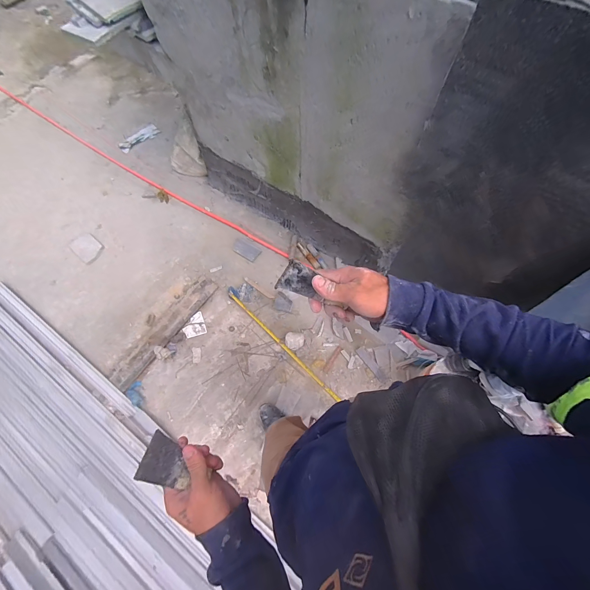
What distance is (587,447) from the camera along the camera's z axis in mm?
210

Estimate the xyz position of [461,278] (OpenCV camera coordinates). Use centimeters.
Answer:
(72.4, -7.0, 123.1)

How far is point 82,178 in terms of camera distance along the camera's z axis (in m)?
1.763

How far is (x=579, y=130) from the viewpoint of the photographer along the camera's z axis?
1.775ft

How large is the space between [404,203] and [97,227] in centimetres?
167.0

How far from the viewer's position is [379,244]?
125.6cm

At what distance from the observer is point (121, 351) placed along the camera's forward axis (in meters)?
1.438

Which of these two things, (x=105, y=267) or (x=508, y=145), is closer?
(x=508, y=145)

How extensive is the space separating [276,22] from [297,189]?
60.1cm

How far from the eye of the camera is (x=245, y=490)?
1224 mm

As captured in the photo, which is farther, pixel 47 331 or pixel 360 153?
pixel 47 331

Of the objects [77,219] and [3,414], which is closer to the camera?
[3,414]

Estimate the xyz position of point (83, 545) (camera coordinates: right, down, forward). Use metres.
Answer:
(-0.825, 0.976, 1.105)

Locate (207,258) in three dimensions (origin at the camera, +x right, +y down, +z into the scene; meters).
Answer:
(-0.496, -0.208, 1.617)

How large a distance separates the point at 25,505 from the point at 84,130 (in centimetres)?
212.9

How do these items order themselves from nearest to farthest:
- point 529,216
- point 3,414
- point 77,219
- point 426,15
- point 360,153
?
point 426,15
point 529,216
point 360,153
point 3,414
point 77,219

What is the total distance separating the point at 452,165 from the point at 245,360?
1.158 metres

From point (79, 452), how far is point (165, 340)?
565mm

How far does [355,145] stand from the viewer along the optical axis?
0.928 meters

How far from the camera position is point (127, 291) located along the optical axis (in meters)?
1.549

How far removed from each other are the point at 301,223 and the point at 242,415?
1011 mm

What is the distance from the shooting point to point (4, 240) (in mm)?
1602

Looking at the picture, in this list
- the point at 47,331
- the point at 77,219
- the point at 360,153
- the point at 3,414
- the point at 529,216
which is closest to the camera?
the point at 529,216
